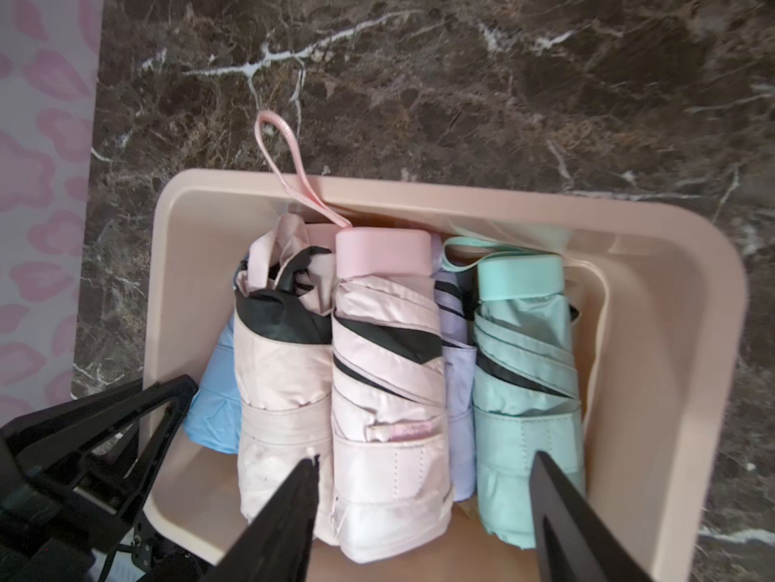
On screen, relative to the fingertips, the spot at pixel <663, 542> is lower.
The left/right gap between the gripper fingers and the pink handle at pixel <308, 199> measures 6cm to the left.
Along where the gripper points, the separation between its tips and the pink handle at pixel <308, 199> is 11cm.
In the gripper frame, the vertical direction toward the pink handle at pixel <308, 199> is up.
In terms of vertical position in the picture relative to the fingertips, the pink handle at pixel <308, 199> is further up.
